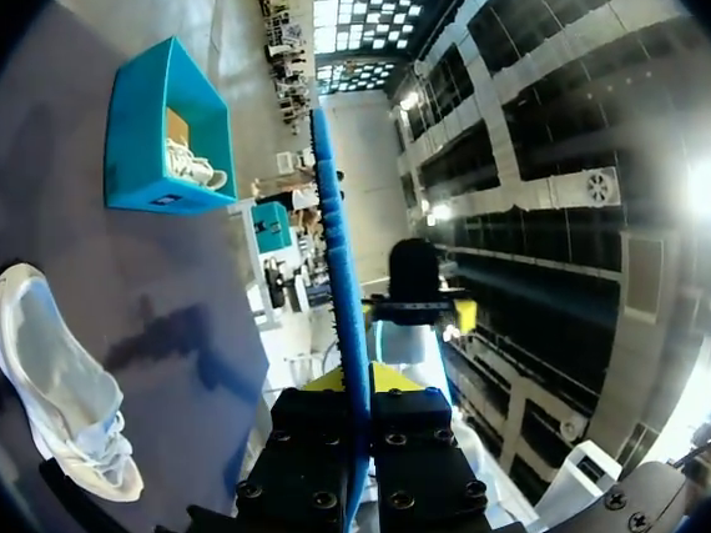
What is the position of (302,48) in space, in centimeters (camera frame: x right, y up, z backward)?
(-169.5, 668.2, -592.4)

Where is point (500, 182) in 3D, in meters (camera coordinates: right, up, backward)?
(3.303, 1.902, -5.147)

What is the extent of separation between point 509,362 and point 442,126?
664.4 centimetres

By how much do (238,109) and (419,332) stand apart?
479.7 cm

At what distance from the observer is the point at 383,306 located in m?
0.315

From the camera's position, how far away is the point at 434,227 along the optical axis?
26.416ft

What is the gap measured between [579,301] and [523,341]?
71.86 inches

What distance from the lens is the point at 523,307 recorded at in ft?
16.632

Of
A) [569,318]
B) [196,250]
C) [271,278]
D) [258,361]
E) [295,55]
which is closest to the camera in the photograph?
[196,250]

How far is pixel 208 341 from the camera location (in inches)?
22.92

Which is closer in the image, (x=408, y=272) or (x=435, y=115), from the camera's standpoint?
(x=408, y=272)

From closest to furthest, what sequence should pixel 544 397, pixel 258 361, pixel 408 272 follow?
pixel 408 272 < pixel 258 361 < pixel 544 397

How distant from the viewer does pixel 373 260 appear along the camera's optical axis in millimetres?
8187

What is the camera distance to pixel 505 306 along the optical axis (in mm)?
5597

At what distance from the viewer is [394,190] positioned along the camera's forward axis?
8174 mm

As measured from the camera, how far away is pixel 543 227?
4459mm

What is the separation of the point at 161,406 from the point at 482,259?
701.7cm

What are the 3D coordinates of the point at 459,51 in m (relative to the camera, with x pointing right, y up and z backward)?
(2.652, 5.558, -4.737)

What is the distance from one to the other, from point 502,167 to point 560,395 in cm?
530.9

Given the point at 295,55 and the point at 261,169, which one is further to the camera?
the point at 295,55

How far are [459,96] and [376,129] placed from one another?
3.307m

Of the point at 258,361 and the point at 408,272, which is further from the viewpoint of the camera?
the point at 258,361

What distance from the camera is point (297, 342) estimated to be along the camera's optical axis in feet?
15.051
